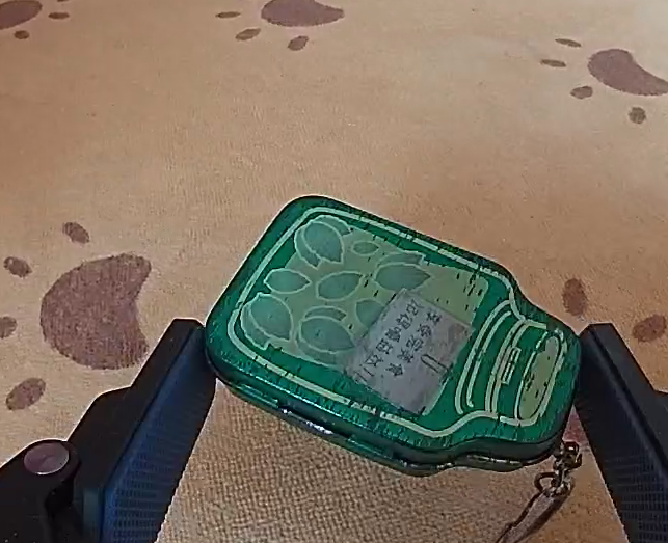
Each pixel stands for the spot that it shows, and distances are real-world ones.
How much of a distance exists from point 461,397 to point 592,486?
0.228ft

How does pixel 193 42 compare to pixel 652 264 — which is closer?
pixel 652 264

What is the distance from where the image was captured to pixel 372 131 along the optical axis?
0.241m

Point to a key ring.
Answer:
(530, 518)

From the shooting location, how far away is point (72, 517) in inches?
2.97

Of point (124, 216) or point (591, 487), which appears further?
point (124, 216)

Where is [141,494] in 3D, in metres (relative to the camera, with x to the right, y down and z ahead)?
(-0.028, 0.033, 0.086)

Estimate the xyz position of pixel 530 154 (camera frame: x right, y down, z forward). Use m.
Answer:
(0.074, -0.043, 0.231)

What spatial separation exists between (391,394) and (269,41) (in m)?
0.225

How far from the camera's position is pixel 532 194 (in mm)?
217

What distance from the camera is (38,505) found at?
7.3 cm

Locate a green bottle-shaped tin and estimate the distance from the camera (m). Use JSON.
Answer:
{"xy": [390, 336], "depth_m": 0.112}

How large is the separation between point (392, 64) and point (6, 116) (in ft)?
0.580

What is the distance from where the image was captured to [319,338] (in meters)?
0.112

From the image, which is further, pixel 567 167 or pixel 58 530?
pixel 567 167

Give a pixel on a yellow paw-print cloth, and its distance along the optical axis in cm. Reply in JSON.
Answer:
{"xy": [286, 103], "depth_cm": 25.4}

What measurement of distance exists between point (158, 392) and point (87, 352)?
0.093 m

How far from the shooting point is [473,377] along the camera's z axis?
107mm

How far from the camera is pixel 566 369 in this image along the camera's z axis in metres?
0.108

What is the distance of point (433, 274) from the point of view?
0.118 metres
